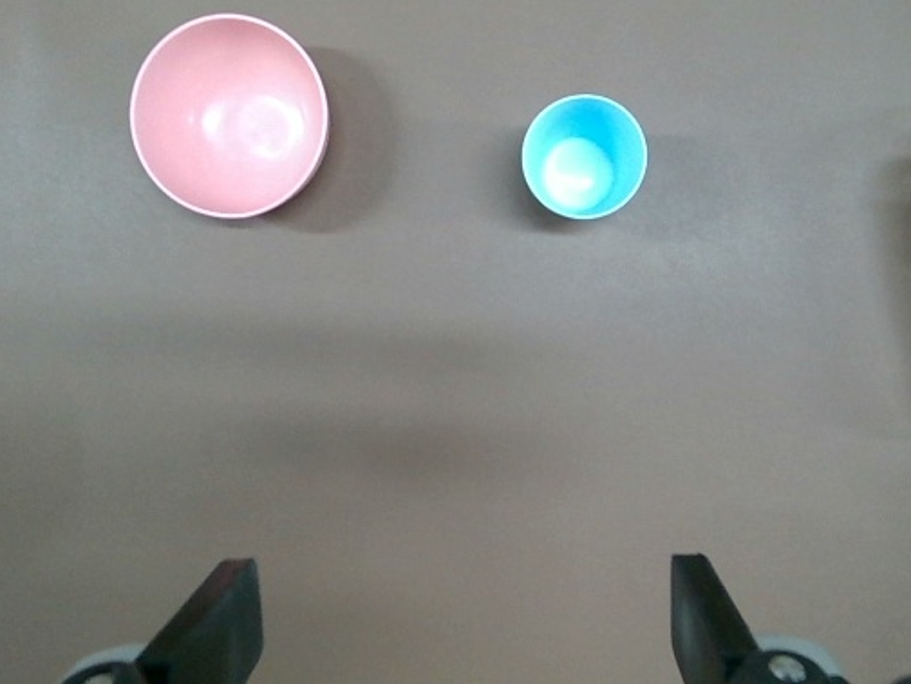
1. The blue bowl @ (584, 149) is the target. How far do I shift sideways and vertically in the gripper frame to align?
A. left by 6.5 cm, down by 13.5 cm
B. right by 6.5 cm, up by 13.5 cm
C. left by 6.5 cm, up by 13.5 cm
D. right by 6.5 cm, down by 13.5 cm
B
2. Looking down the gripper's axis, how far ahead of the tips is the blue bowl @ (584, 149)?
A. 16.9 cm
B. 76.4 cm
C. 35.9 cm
C
